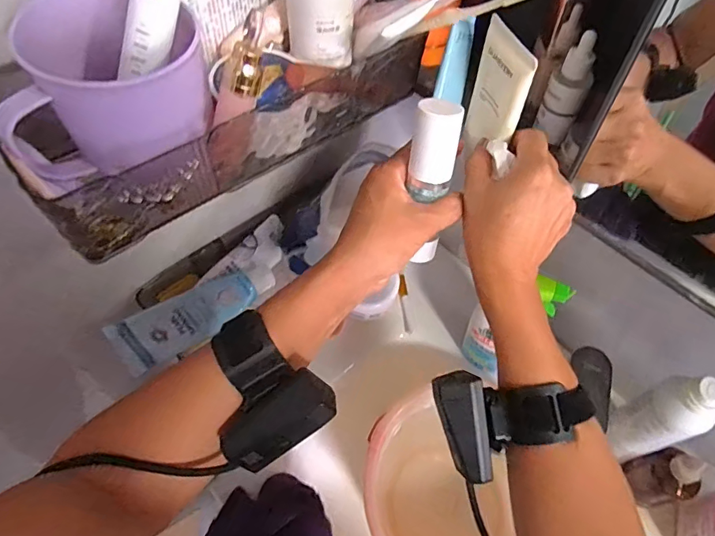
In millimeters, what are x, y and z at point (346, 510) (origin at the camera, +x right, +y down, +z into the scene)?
(-11, 333, 648)

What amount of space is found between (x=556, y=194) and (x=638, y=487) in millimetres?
450

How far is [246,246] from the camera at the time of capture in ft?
1.678

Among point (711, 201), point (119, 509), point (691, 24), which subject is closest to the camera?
point (119, 509)

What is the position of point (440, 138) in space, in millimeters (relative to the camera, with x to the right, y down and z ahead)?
(58, -89, 304)

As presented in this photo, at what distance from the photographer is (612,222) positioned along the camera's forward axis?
2.466ft

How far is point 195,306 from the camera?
46.9 centimetres

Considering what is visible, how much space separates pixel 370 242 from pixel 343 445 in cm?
46.2

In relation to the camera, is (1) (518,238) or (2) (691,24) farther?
(2) (691,24)

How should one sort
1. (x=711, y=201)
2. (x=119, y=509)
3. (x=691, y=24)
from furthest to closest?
(x=691, y=24), (x=711, y=201), (x=119, y=509)

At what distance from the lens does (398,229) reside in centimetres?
30.7

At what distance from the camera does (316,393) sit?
0.955ft

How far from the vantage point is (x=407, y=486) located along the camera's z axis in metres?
0.657

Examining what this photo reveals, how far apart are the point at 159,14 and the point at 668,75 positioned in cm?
51.7

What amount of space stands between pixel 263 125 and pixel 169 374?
0.174 m

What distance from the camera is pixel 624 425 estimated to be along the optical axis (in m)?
0.508

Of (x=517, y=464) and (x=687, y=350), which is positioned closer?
(x=517, y=464)

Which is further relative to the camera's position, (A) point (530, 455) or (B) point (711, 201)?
(B) point (711, 201)

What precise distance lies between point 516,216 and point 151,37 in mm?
244

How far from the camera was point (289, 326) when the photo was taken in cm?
30.8

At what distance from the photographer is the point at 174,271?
19.02 inches

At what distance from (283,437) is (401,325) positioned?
42.1 centimetres

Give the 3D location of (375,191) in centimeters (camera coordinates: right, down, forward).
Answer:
(1.4, -5.4, 31.9)
